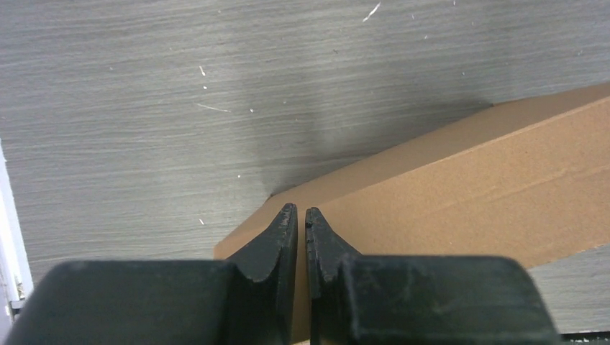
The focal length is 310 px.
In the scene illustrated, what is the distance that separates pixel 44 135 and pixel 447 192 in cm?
41.6

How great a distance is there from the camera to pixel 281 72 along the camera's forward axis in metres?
0.328

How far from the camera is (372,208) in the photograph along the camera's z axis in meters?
0.156

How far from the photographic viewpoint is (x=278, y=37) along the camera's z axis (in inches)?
12.70

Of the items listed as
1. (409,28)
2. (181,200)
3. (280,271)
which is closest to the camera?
(280,271)

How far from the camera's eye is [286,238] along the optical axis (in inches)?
3.91

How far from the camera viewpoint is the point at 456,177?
0.151m

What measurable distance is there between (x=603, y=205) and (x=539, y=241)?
0.031 metres

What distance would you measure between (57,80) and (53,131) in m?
0.057

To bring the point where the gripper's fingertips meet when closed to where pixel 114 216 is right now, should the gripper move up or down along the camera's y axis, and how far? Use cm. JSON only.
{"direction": "down", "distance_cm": 3.1}

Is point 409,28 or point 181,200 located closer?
point 409,28

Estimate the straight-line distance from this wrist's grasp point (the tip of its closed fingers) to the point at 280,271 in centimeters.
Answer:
7.4

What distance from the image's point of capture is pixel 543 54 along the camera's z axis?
1.034 feet

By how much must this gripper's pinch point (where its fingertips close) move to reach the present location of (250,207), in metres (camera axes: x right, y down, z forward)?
(-0.058, 0.019, 0.201)

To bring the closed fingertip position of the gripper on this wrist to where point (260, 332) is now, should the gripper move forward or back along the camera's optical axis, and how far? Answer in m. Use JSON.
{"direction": "back", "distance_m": 0.091}

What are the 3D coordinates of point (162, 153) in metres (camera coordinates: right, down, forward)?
(-0.158, -0.024, 0.345)

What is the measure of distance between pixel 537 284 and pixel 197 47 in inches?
18.14

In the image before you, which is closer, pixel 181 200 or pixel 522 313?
pixel 522 313

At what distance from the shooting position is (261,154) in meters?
0.341

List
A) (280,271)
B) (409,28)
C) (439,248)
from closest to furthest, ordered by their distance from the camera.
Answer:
(280,271) → (439,248) → (409,28)

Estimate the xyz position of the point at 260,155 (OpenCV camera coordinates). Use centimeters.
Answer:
(-4.9, -2.1, 34.1)

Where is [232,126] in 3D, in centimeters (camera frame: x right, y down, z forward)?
(-7.8, -5.3, 33.8)

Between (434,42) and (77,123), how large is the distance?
0.396 meters

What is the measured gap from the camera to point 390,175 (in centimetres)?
16.6

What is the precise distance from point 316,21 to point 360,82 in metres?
0.077

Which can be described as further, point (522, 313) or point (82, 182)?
point (82, 182)

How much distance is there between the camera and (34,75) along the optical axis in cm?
33.8
